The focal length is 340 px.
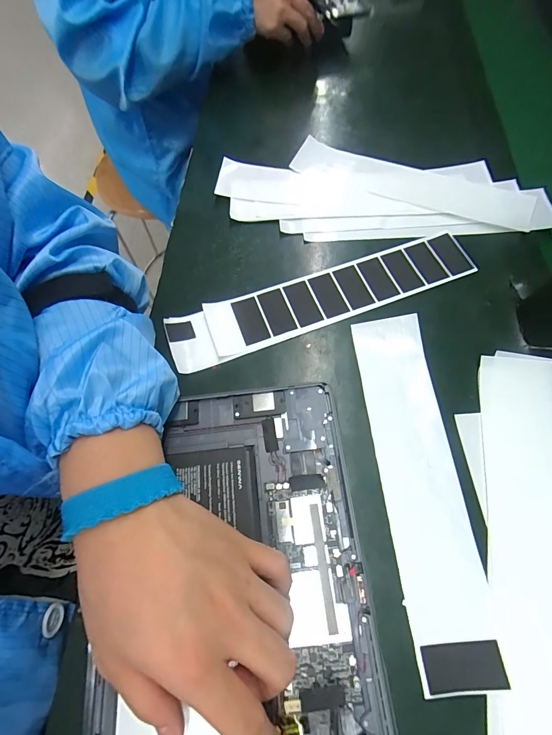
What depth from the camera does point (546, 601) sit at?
22.8cm

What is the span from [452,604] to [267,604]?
0.451 feet

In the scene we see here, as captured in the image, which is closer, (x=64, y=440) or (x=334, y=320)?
(x=64, y=440)

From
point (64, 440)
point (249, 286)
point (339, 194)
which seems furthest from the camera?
point (339, 194)

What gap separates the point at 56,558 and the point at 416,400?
31.4cm

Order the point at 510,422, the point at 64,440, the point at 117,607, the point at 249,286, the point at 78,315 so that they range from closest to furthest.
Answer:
the point at 117,607 < the point at 64,440 < the point at 78,315 < the point at 510,422 < the point at 249,286

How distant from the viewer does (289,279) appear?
1.112 feet

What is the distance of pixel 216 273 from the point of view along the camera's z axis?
352 mm

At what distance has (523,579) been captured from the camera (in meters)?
0.234

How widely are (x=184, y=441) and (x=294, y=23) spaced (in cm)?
57.1

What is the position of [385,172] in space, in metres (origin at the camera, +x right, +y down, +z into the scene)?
(0.128, -0.228, 0.396)

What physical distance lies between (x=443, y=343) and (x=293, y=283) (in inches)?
6.04

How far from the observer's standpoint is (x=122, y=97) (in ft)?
1.559

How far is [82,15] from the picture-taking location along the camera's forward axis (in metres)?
0.402

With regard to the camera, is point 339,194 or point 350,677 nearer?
point 350,677

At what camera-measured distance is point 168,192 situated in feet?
2.261

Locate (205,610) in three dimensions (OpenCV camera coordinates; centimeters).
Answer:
(-3.4, 11.6, 16.2)

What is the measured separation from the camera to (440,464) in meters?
0.267

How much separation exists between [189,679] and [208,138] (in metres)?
0.627

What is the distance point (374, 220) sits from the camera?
36.7 cm

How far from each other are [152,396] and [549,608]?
11.75 inches

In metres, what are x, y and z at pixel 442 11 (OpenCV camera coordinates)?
(0.263, -0.562, 0.535)

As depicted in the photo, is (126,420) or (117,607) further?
(126,420)
